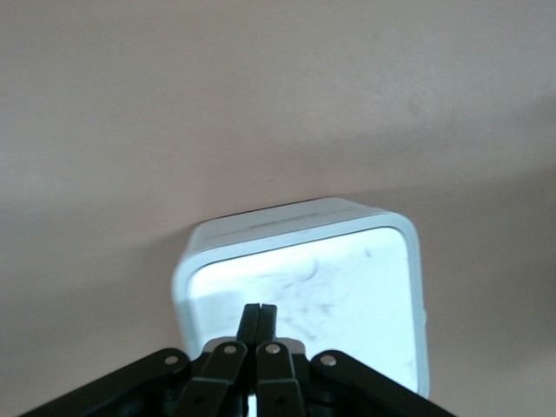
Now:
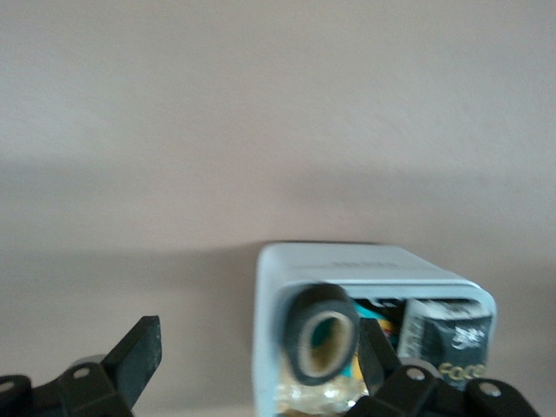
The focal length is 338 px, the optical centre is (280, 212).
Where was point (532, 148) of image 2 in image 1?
[455, 63]
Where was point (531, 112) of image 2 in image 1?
[444, 26]
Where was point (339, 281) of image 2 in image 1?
[243, 242]
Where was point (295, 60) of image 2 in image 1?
[176, 26]
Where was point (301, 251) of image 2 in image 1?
[226, 223]
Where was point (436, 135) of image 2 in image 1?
[348, 72]
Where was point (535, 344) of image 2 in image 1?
[505, 266]
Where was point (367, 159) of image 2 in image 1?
[281, 113]
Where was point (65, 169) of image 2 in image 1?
out of view
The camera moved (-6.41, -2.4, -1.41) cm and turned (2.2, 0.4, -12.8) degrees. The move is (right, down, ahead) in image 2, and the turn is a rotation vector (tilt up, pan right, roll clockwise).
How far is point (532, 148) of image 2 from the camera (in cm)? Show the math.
In image 1: (455, 63)
Lens distortion: small
Without the rotation = (455, 63) rotated by (-2.2, -0.4, 12.8) degrees = (476, 120)
Disparity in x = 476 - 532 = -56 px
Pixels from centre = 476 - 280 = 196 px
Depth = (focal length * move right - pixels from centre * move ahead) / disparity = (338 * (-6.41) - 196 * (-1.41)) / (-56) = (-2166.58 - (-276.36)) / (-56) = -1890.22 / (-56) = 33.8 cm
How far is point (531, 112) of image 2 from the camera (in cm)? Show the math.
In image 1: (444, 26)
Lens distortion: small
Without the rotation = (444, 26) rotated by (-2.2, -0.4, 12.8) degrees = (473, 83)
Disparity in x = 473 - 531 = -58 px
Pixels from centre = 473 - 280 = 193 px
Depth = (focal length * move right - pixels from centre * move ahead) / disparity = (338 * (-6.41) - 193 * (-1.41)) / (-58) = (-2166.58 - (-272.13)) / (-58) = -1894.45 / (-58) = 32.7 cm
